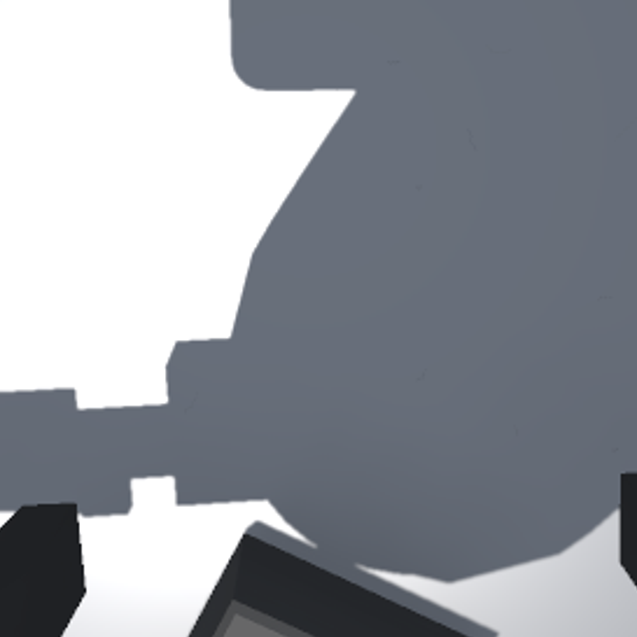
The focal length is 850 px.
Distance, the spot at <628, 582> to the spot at <460, 444>, in inches? 1.9 inches
Could you tell me how far apart the spot at <54, 92> and the spot at <103, 544> really are, in inches? 3.6 inches
Quick one: depth of the spot at <346, 390>, in inches? 6.8 inches
Guess how far the spot at <54, 92> is from the lens. Answer in inches. 6.3 inches
what is distance between the spot at <346, 390> and the spot at <166, 437>
Answer in inches. 1.5 inches
what depth is the spot at <446, 449> at
Answer in inches. 6.9 inches
Find the distance between the spot at <166, 437> and the camera. Answer in inches. 6.9 inches
